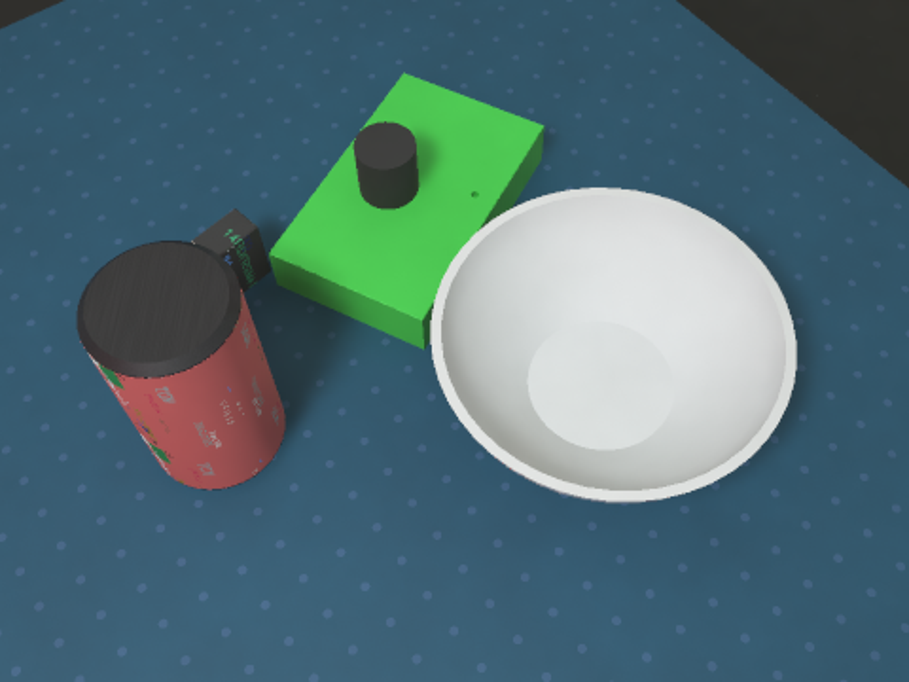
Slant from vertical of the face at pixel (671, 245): 35°
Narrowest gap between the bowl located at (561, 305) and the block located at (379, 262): 2.0 cm
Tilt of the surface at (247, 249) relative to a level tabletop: 89°
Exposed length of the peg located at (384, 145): 3.3 cm
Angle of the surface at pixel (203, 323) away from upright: 90°
